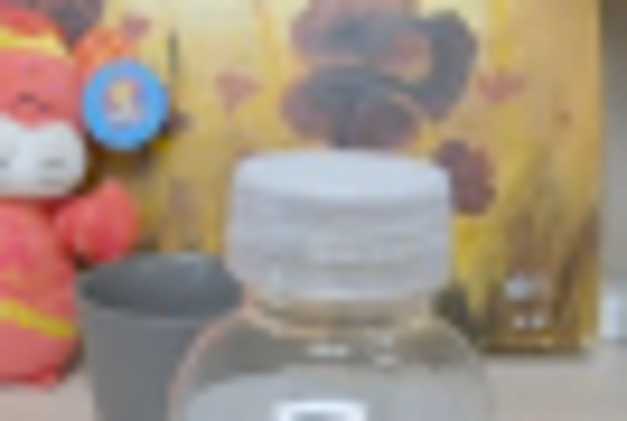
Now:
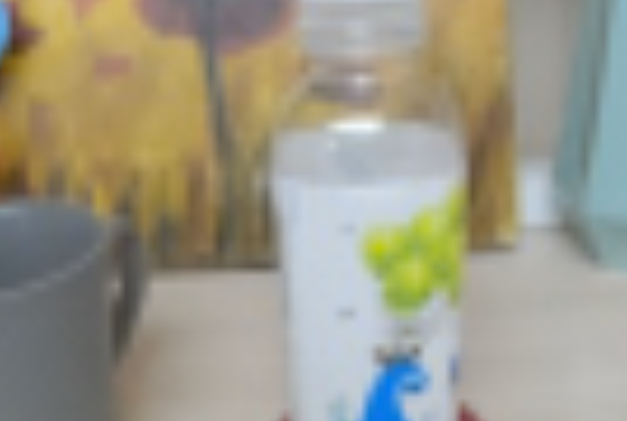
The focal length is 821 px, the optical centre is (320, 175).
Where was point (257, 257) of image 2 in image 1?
hidden
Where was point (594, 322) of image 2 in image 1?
out of view
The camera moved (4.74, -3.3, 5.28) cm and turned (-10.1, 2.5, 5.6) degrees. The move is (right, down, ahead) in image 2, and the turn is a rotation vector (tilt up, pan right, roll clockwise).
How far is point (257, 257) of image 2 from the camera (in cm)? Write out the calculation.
Same point in image 1: hidden, so can't triangulate
Depth: about 47.0 cm
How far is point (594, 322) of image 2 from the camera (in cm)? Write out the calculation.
Same point in image 1: out of view, so can't triangulate
Depth: about 40.3 cm
